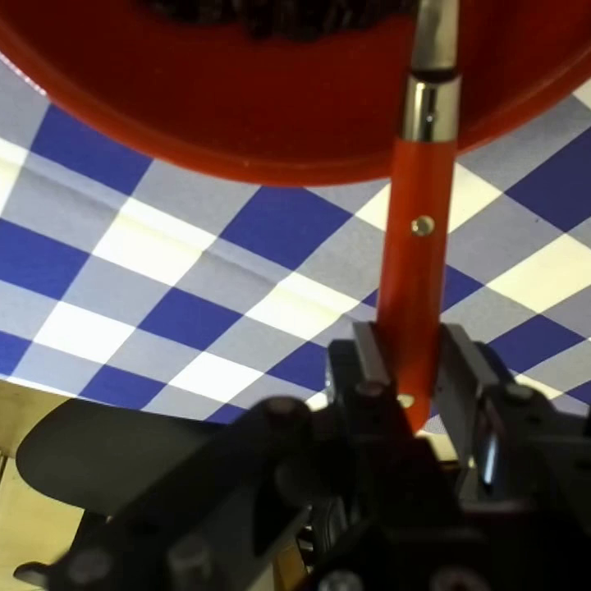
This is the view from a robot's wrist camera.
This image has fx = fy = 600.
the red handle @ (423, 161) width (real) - 0.016 m
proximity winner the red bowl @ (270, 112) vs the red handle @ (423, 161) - the red handle
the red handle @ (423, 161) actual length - 0.064 m
